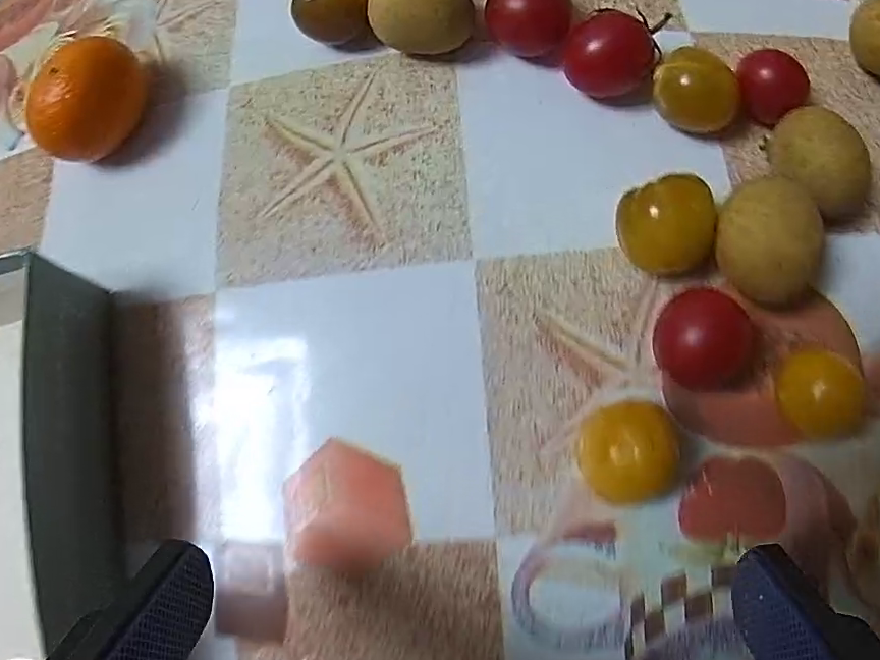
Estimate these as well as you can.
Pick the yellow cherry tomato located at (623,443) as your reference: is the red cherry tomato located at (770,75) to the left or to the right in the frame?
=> Right.
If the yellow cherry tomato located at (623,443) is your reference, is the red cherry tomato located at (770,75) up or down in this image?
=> Up.
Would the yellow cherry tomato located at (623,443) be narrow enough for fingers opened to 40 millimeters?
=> Yes.
